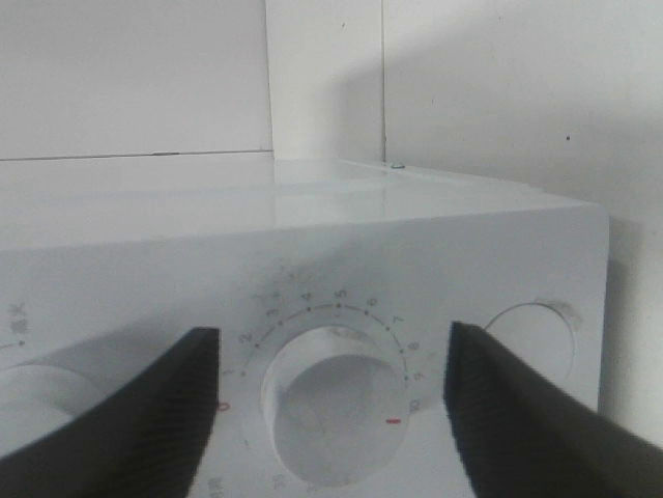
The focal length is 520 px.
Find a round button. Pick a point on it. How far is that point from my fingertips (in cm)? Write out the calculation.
Where the fingertips would meet: at (332, 363), depth: about 12.0 cm
Round button: at (335, 405), depth: about 13.0 cm
Forward = object depth - fingertip depth = 13.0 - 12.0 = 1.0 cm
Right of the fingertips: about 0.1 cm
Down from the fingertips: about 1.3 cm
Straight-line distance = sqrt(forward^2 + right^2 + down^2) = sqrt(1.0^2 + 0.1^2 + 1.3^2) = 1.6 cm
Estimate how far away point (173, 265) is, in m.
0.130
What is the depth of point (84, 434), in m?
0.074
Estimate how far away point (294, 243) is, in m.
0.137
